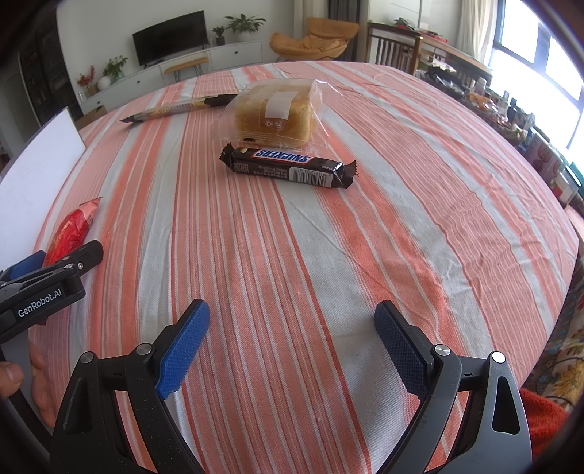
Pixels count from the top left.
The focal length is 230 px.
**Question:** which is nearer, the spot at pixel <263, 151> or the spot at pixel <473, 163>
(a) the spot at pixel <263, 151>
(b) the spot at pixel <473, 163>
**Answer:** a

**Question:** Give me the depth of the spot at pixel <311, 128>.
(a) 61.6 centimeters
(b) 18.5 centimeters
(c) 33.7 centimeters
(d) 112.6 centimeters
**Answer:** b

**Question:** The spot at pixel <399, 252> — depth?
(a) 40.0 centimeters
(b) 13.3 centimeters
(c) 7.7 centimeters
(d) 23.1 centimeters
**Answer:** b

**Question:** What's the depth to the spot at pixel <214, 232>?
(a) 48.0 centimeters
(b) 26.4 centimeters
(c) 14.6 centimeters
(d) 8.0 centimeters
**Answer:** c

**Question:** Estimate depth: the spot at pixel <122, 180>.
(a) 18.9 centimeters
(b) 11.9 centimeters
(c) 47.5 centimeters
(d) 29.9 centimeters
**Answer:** a

